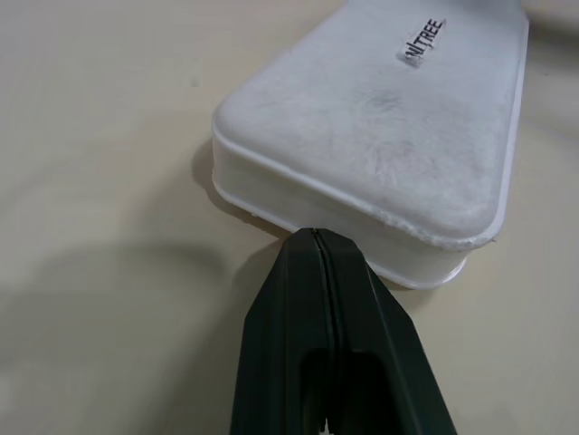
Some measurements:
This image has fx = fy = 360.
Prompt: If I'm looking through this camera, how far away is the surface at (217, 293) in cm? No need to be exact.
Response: 10

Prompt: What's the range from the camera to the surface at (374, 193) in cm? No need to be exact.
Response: 8

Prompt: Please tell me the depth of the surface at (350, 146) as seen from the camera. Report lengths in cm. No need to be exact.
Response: 9

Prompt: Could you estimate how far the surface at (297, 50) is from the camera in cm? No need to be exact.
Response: 12

